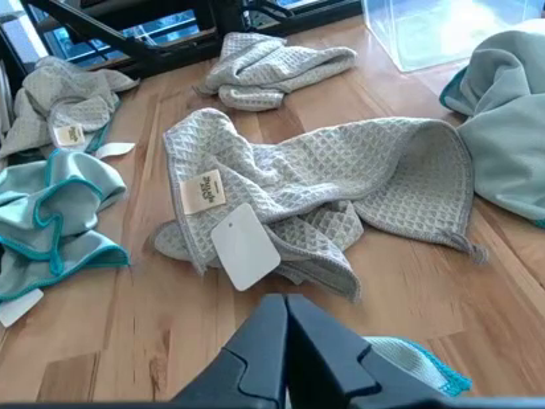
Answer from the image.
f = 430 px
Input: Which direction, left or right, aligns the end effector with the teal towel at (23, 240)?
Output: left
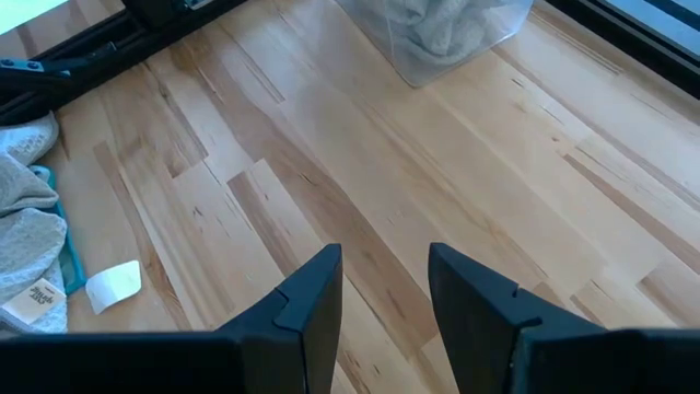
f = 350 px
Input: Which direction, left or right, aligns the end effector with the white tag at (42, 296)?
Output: left
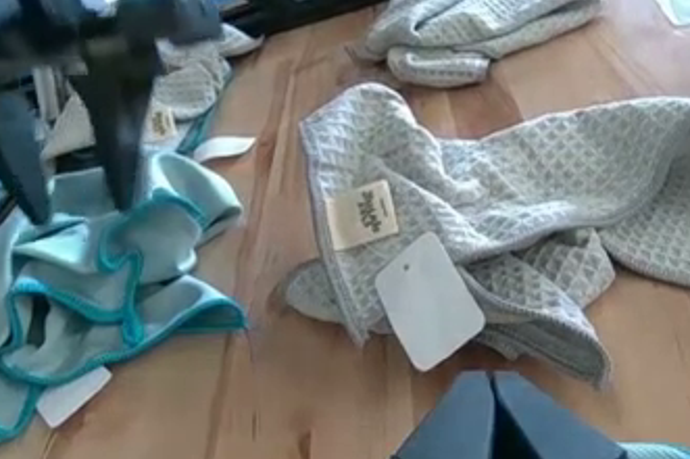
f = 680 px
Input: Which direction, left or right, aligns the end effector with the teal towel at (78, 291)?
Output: left
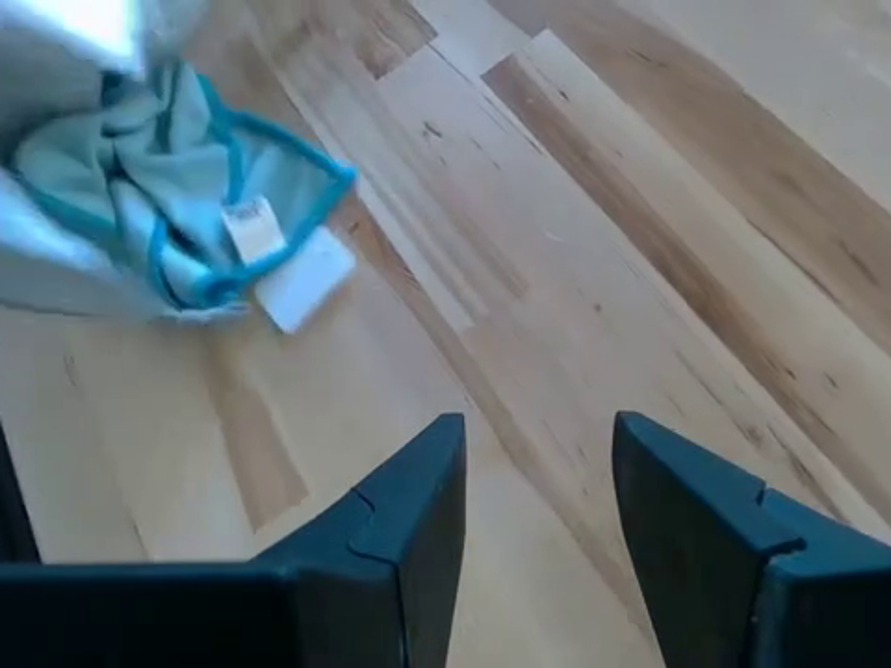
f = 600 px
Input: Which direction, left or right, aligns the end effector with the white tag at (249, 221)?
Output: left
